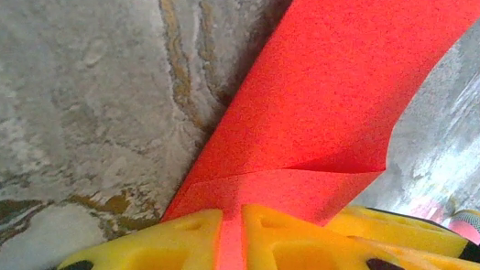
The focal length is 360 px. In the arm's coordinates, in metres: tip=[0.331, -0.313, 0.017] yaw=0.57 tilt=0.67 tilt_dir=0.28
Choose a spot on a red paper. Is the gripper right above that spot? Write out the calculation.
Red paper: pixel (364, 44)
Where the gripper would land: (224, 221)
Gap right in the picture ≈ 0.044 m
Gap up in the picture ≈ 0.039 m
Picture right, in the arm's axes = (cos(yaw), sin(yaw)) = (cos(0.57), sin(0.57)) = (0.842, 0.540)
Picture up, in the arm's axes = (-sin(yaw), cos(yaw)) = (-0.540, 0.842)
Move = gap right × picture right + gap up × picture up = 0.044 × (0.842, 0.540) + 0.039 × (-0.540, 0.842) = (0.016, 0.057) m
Target = tip + move = (0.331, -0.313) + (0.016, 0.057) = (0.347, -0.256) m
Length of the move = √(0.016² + 0.057²) = 0.059 m
Lined up (within 0.02 m)? 0.059 ≥ 0.02, so no
